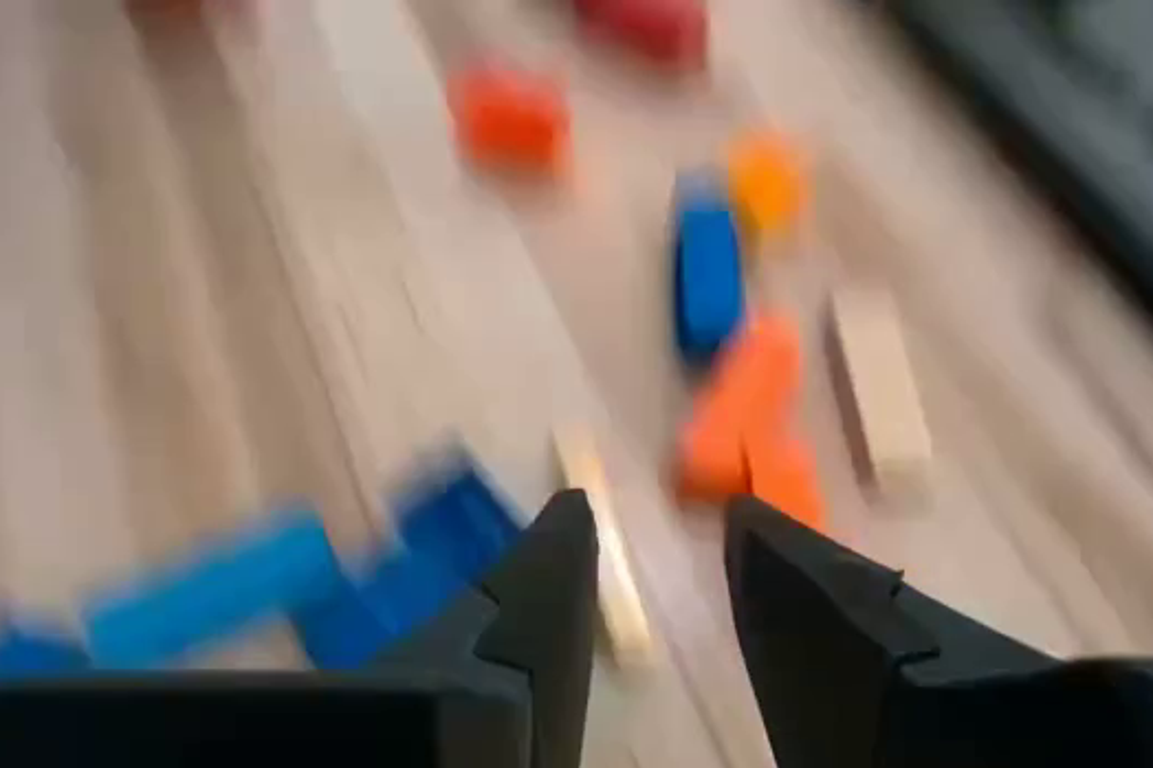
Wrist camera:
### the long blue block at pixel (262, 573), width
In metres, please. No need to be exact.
0.03 metres.

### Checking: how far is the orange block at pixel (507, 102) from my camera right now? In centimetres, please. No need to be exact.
32 centimetres.

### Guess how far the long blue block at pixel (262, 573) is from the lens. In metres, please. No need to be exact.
0.23 metres.

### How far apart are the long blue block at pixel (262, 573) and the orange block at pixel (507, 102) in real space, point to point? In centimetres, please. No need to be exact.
22 centimetres.

